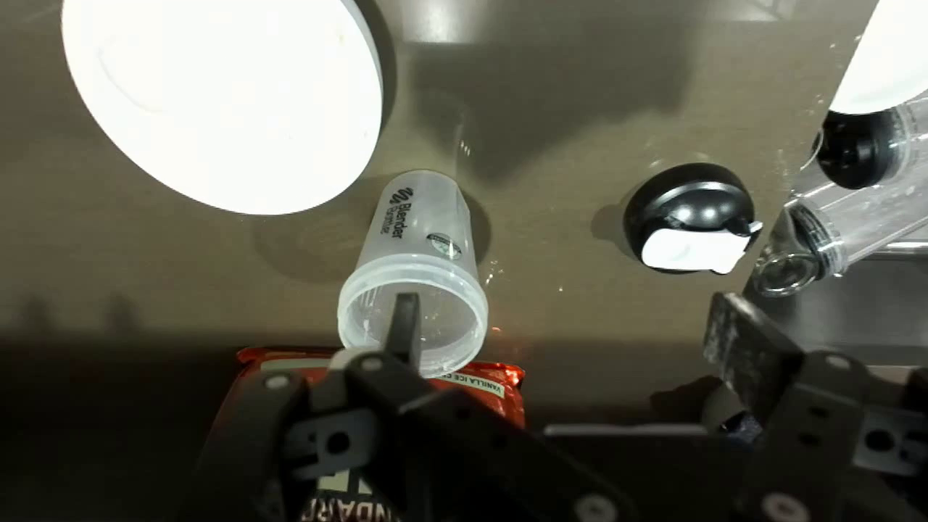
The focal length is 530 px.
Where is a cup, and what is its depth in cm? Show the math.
Position in the image: (417, 259)
Endpoints: (362, 249), (484, 294)
Span in the image = √((484 - 362)² + (294 - 249)²) = 130 px
Actual span ≈ 8.1 cm
Depth = focal length × actual span / span in the image = 530 × 8.1 / 130 = 33.0 cm
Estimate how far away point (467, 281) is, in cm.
30.7
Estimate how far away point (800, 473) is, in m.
0.076
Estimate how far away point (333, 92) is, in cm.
29.4
